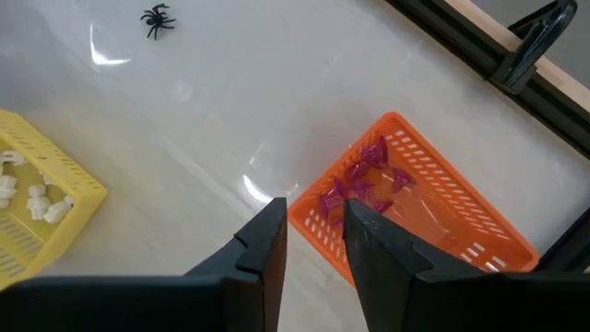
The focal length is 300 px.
Operator: To bring the orange basket at column 437, row 207 to the middle of the view, should the viewport pan right or left?
[A] right
[B] left
Robot: A
Operator: Were the yellow basket at column 35, row 241 exchanged with an item placed at the very middle of the picture, in which direction, right or left, would the yellow basket at column 35, row 241 be carried?
[A] right
[B] left
Robot: A
Operator: From the camera's view, which way would the tiny black spider at column 159, row 18 have to be slid to move it toward the gripper, left or right?
[A] right
[B] left
Robot: A
